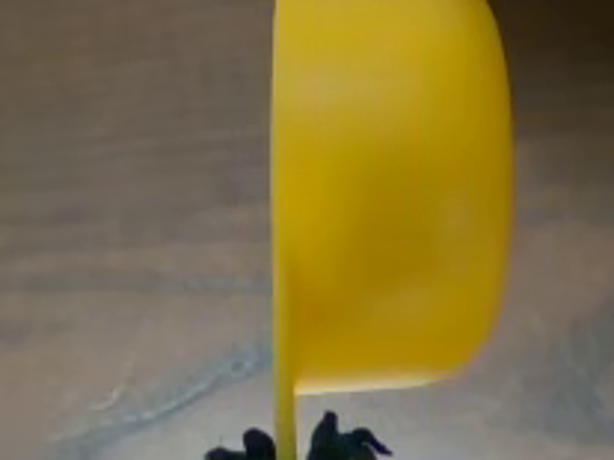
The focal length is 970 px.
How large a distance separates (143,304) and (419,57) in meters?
0.162

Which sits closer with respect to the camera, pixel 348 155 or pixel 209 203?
pixel 348 155

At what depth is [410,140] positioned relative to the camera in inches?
4.35

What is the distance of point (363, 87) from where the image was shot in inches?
4.35

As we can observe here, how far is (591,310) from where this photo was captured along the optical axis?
243 millimetres

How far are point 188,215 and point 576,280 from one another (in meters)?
0.101

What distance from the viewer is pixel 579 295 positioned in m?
0.243

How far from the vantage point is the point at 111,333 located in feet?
0.853

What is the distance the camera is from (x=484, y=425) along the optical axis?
0.807 ft

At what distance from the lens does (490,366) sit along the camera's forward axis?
24.6cm

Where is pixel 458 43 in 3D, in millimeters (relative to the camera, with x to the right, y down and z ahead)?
(18, -22, 115)

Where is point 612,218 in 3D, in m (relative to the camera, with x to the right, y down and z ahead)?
(0.076, -0.003, 0.243)

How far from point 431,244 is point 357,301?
11 mm

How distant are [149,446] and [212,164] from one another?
3.02 inches

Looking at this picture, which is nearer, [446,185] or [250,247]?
[446,185]

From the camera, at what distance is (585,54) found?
0.801 feet

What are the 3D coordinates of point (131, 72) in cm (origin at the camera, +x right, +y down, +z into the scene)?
(-4.8, -4.3, 26.1)

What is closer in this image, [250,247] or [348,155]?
[348,155]

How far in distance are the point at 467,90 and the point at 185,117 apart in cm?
15.5

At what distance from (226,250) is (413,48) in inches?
5.87

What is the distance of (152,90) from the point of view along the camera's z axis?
0.260 m
